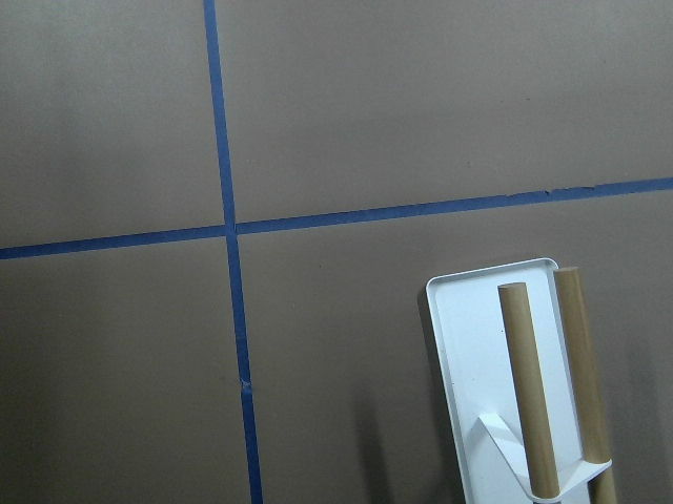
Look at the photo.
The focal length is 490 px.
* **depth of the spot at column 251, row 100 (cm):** 42.2
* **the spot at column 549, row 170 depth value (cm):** 40.2
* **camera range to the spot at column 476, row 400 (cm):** 40.3
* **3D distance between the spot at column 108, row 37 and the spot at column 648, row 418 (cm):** 56.0
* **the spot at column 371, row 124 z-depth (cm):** 41.4
